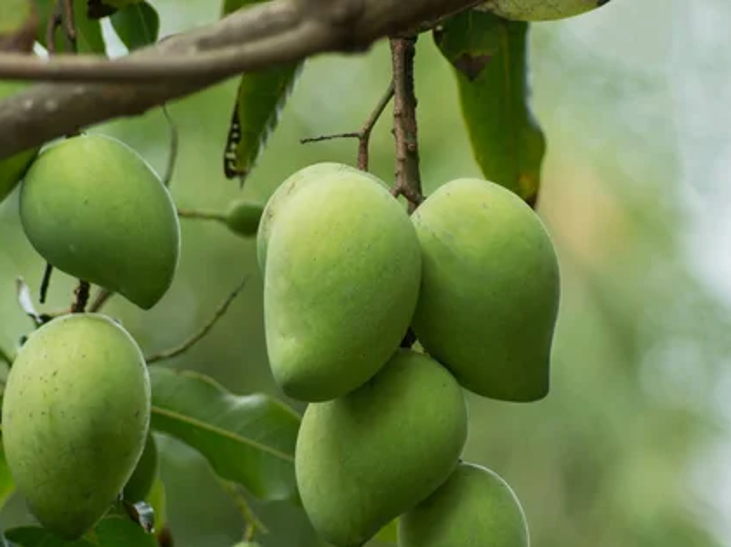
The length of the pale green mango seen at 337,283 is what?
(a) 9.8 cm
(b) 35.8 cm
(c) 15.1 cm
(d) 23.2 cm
(a)
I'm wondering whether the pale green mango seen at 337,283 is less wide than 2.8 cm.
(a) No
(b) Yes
(a)
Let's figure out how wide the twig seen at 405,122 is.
1.0 cm
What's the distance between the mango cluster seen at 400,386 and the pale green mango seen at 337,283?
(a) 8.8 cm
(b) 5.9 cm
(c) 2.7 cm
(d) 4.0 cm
(b)
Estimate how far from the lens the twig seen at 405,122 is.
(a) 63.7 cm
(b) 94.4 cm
(b)
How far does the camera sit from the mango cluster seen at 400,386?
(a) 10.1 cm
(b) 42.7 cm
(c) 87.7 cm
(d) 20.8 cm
(c)
